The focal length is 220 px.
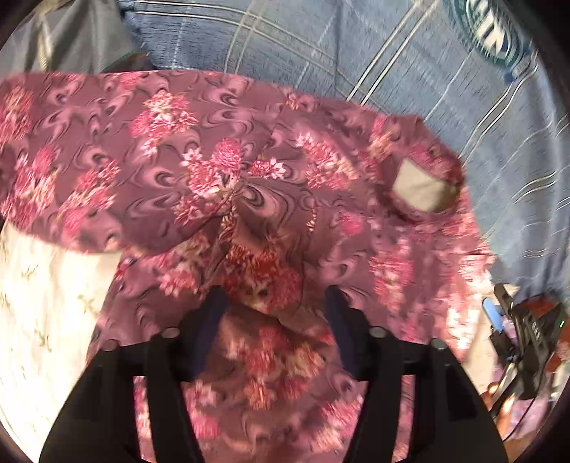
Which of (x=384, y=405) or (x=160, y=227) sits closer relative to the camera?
(x=384, y=405)

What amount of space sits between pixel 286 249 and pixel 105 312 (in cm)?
11.8

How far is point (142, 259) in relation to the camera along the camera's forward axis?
0.112 m

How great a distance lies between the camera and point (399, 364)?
57 millimetres

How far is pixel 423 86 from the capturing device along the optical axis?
130 mm

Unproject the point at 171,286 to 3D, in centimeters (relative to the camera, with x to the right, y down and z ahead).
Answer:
(-6.0, 3.1, 11.5)

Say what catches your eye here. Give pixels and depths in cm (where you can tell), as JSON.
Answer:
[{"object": "blue checked bedcover", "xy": [320, 46]}, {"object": "beige label", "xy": [420, 188], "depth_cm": 17.2}]

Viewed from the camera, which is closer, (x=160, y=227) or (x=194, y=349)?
(x=194, y=349)

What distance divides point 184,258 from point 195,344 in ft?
0.203

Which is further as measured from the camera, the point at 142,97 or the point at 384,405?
the point at 142,97

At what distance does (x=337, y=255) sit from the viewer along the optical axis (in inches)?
5.64

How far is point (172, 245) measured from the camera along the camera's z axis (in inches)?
4.79

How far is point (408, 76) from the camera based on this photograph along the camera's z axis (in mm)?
130

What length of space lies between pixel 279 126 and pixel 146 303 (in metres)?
0.149

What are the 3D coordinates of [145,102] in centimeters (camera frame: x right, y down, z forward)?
(-10.3, -10.4, 12.7)

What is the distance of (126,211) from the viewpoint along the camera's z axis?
0.373 ft

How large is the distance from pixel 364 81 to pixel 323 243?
0.147 m

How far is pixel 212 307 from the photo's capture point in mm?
92
